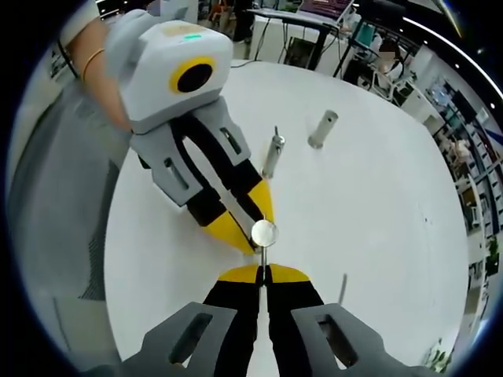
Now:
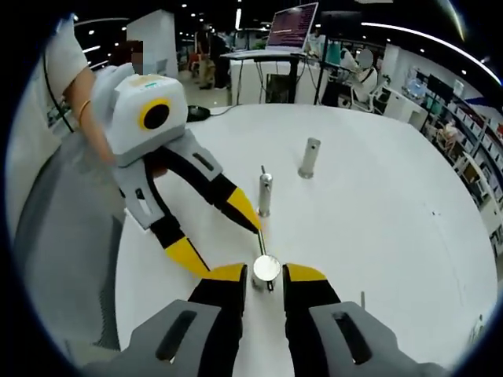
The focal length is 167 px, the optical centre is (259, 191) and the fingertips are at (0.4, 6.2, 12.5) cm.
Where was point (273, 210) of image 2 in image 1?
[278, 172]
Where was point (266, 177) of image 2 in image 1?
[279, 140]
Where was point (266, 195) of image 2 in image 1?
[275, 157]
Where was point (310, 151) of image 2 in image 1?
[325, 123]
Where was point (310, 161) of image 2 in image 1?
[323, 132]
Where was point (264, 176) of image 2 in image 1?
[277, 138]
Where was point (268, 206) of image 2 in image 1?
[273, 168]
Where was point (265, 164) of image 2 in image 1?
[278, 125]
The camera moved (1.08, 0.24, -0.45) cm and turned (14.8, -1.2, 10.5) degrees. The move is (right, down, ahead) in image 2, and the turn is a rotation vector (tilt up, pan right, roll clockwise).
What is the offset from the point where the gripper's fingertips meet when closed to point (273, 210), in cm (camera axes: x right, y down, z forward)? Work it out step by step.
Same point in image 1: (278, 172)
Lens distortion: small
Without the rotation = (278, 172) rotated by (-14.8, 1.2, -10.5) degrees = (282, 212)
Shift in x = 282 - 273 = 9 px, too small to triangulate
Depth ≈ 21.9 cm
Right of the camera = (x - centre x) · depth / focal length = (273 - 259) · 21.9 / 167 = 1.8 cm
Down from the camera = (y - centre y) · depth / focal length = (210 - 191) · 21.9 / 167 = 2.5 cm
From the fingertips = (right, down, depth) - fingertips = (1.8, 2.5, 21.9) - (0.4, 6.2, 12.5) = (1.4, -3.7, 9.4) cm
Would closing now pinch that exact spot? no
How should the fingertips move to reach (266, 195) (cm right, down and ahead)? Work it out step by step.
Same point in image 1: (275, 157)
Lens distortion: small
Without the rotation = (275, 157) rotated by (-14.8, 1.2, -10.5) degrees = (276, 198)
Shift in x = 276 - 266 = 10 px
Pixels from centre = 276 - 259 = 17 px
Depth = (focal length · move right - pixels from centre · move ahead) / shift = (167 · 1.08 - 17 · (-0.45)) / 10 = (180.36 - (-7.65)) / 10 = 188.01 / 10 = 18.8 cm
Right of the camera = (x - centre x) · depth / focal length = (266 - 259) · 18.8 / 167 = 0.8 cm
Down from the camera = (y - centre y) · depth / focal length = (195 - 191) · 18.8 / 167 = 0.5 cm
From the fingertips = (right, down, depth) - fingertips = (0.8, 0.5, 18.8) - (0.4, 6.2, 12.5) = (0.4, -5.7, 6.3) cm
Would closing now pinch that exact spot? no
